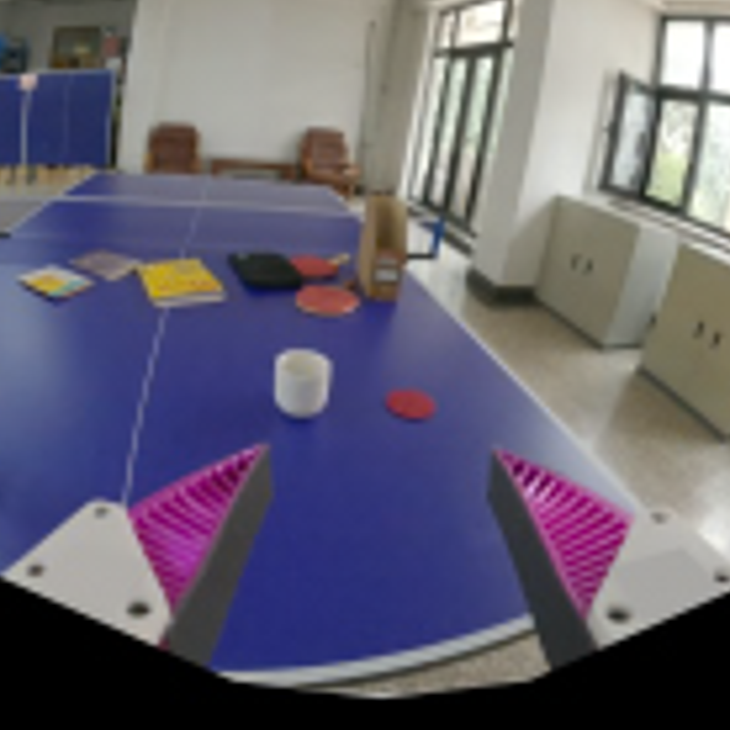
Of the two, the point at (113, 404) and the point at (616, 441), the one nearest the camera is the point at (113, 404).
The point at (124, 119) lies at roughly 4.99 m from the camera.
In the real scene, the point at (616, 441) and the point at (700, 415) are separated by 0.77 m, point to point.
From the point at (113, 404) to the point at (55, 171) it is 6.54 m.
The actual distance between the point at (515, 60) and the point at (669, 55) is close to 1.71 m.
Ranking the point at (700, 415) and the point at (515, 60) by depth, the farther comes out as the point at (515, 60).
By my estimate, the point at (55, 171) is 5.10 m from the camera.
